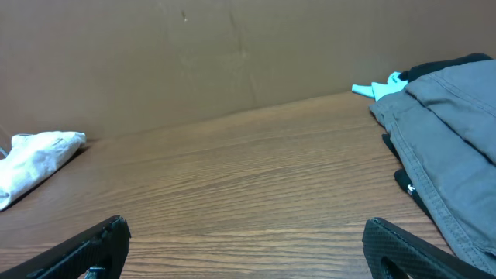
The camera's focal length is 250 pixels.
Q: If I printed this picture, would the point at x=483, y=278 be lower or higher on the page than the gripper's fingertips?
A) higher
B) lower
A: B
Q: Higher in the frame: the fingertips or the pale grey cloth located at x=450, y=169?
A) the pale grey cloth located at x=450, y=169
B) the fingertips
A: A
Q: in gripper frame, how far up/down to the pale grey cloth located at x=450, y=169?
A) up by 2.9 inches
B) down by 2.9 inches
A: B
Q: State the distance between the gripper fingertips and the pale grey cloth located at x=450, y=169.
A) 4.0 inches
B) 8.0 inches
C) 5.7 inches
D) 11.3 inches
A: D
